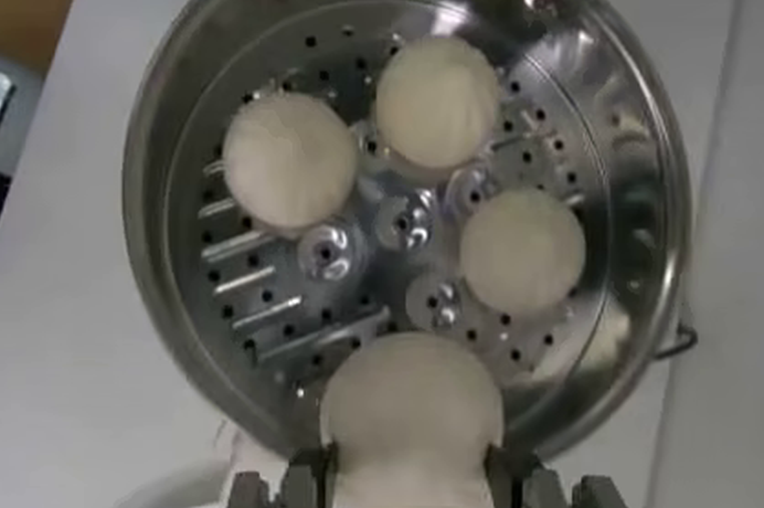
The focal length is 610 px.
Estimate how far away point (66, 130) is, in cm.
49.3
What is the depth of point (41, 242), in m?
0.481
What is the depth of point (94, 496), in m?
0.471
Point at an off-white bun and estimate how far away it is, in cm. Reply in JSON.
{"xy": [439, 81], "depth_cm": 34.3}
